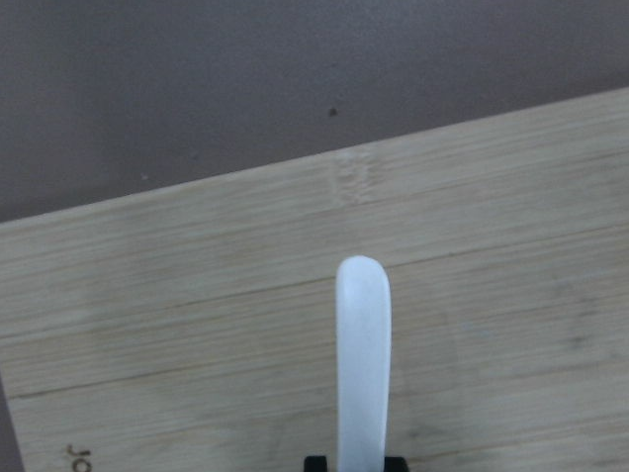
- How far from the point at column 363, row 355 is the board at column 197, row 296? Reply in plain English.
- Estimated: 2.4 inches.
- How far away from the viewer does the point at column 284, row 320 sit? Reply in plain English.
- About 6.3 inches.
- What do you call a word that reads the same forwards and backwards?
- A word that reads the same both ways is called a palindrome.
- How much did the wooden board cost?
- The photo can't tell me what the board cost.
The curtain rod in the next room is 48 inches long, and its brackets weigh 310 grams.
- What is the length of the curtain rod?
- The curtain rod is 48 inches long.
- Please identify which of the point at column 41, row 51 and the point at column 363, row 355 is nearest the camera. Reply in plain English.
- The point at column 363, row 355, I think.
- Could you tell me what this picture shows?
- A slim white object with a rounded end is seen over a pale wooden board, which lies on a dark grey surface.
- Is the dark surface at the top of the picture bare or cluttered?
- Mostly bare
